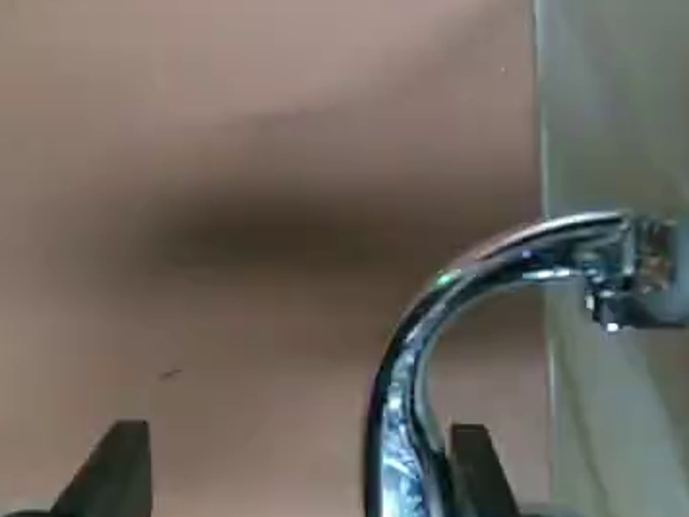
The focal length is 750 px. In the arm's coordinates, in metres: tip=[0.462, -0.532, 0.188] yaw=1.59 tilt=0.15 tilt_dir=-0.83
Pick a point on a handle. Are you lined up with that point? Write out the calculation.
Handle: at (403, 456)
Going straight down, the gripper lands at: (374, 230)
Error right in the picture ≈ 0.022 m
Error up in the picture ≈ 0.013 m (as if seen from straight overhead; perspective puts the point's pixel below the landing spot)
Picture right, in the arm's axes = (cos(yaw), sin(yaw)) = (cos(1.59), sin(1.59)) = (-0.019, 1.000)
Picture up, in the arm's axes = (-sin(yaw), cos(yaw)) = (-1.000, -0.019)
Move = error right * picture right + error up * picture up = 0.022 * (-0.019, 1.000) + 0.013 * (-1.000, -0.019) = (-0.013, 0.022) m
Goal = tip + move = (0.462, -0.532) + (-0.013, 0.022) = (0.449, -0.510) m
Distance to move = sqrt((-0.013)^2 + 0.022^2) = 0.026 m
Lined up (within 0.02 m)? 0.026 >= 0.02, so no
